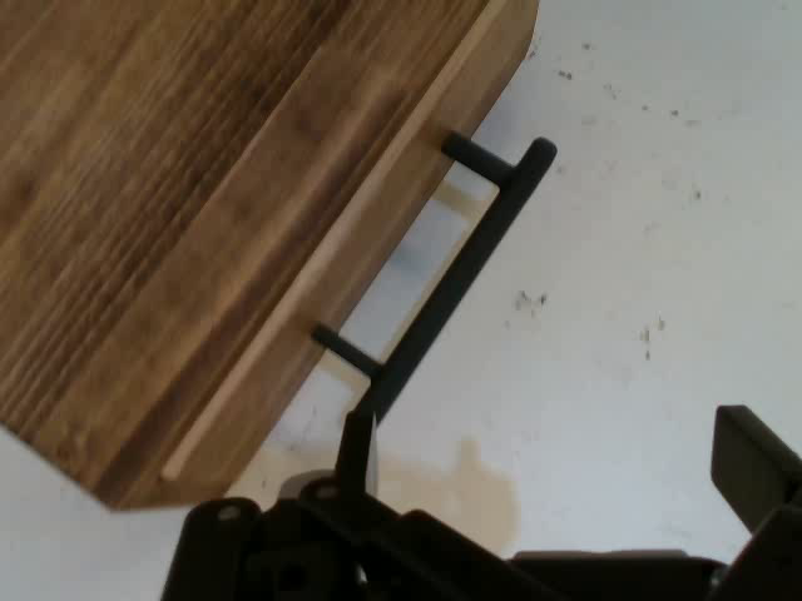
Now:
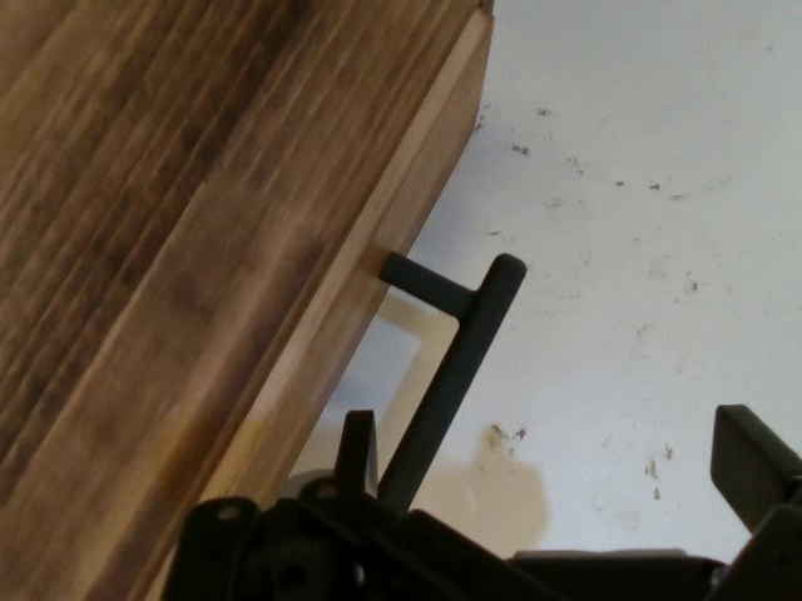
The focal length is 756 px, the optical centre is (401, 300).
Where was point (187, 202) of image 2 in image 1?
[309, 58]
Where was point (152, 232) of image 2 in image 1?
[283, 77]
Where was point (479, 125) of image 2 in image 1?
[532, 53]
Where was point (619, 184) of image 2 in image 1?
[645, 109]
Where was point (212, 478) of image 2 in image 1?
[312, 253]
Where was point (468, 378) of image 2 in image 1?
[502, 228]
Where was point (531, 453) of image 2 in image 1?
[549, 314]
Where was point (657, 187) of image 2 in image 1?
[676, 113]
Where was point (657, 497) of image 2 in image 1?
[648, 356]
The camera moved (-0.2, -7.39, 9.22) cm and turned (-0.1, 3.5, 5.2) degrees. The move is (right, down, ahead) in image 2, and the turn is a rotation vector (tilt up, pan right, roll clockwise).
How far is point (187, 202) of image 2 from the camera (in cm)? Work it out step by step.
Match in image 1: (309, 58)
Lens distortion: small
Corrected for the turn = (309, 58) rotated by (0.1, -3.5, -5.2) degrees = (240, 66)
Shift in y = 66 - 202 = -136 px
Pixels from centre = 66 - 300 = -234 px
Depth = (focal length * move down - pixels from centre * move ahead) / shift = (756 * (-7.39) - (-234) * 9.22) / (-136) = (-5586.84 - (-2157.48)) / (-136) = -3429.36 / (-136) = 25.2 cm
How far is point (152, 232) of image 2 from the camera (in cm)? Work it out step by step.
Match in image 1: (283, 77)
Lens distortion: small
Corrected for the turn = (283, 77) rotated by (0.1, -3.5, -5.2) degrees = (215, 87)
Shift in y = 87 - 232 = -145 px
Pixels from centre = 87 - 300 = -213 px
Depth = (focal length * move down - pixels from centre * move ahead) / shift = (756 * (-7.39) - (-213) * 9.22) / (-145) = (-5586.84 - (-1963.86)) / (-145) = -3622.98 / (-145) = 25.0 cm
